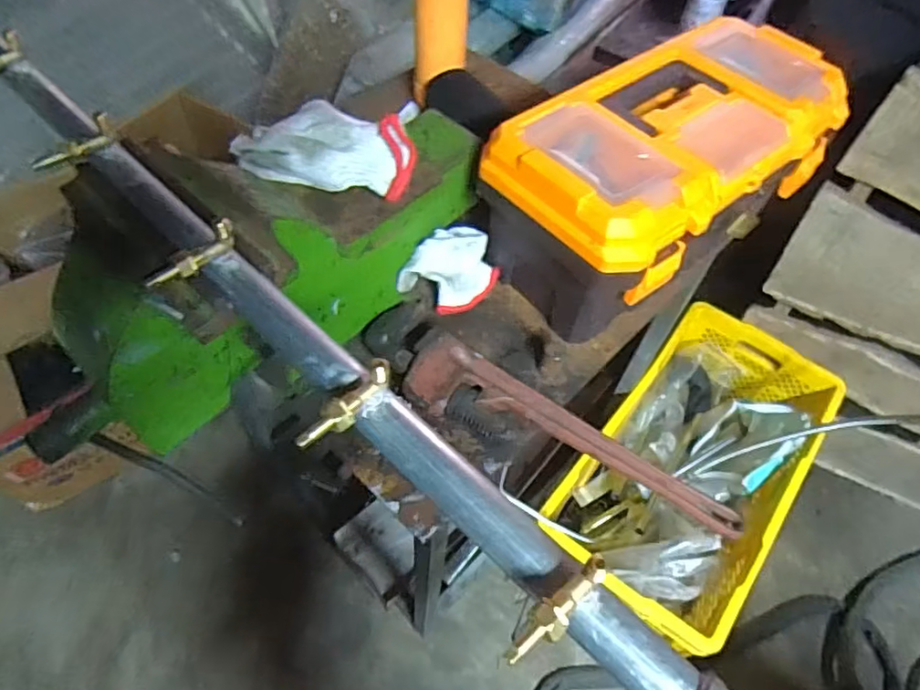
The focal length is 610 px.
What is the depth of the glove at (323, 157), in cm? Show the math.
Edges: (229, 147), (417, 154)
True size ≈ 18.2 cm
Size in the image = √((417 − 229)² + (154 − 147)²) = 188 px
Distance = focal length × true size / size in the image = 610 × 18.2 / 188 = 59.1 cm
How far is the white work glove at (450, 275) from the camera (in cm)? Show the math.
Edges: (398, 275), (499, 274)
True size ≈ 11.6 cm
Size in the image = √((499 − 398)² + (275 − 274)²) = 101 px
Distance = focal length × true size / size in the image = 610 × 11.6 / 101 = 70.1 cm
